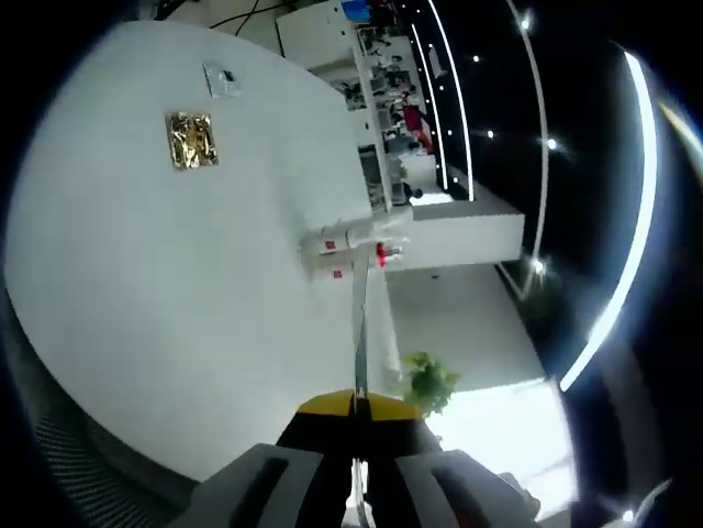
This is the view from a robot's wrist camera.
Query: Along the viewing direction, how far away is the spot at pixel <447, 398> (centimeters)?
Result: 106.5cm
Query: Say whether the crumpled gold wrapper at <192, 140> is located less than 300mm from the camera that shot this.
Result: yes
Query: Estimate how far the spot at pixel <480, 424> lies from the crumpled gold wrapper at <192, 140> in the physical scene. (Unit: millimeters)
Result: 2772mm
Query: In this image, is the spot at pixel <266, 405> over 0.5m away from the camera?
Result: no
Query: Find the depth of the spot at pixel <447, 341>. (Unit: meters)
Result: 2.769m
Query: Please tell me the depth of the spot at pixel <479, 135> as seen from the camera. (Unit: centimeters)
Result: 339.4cm
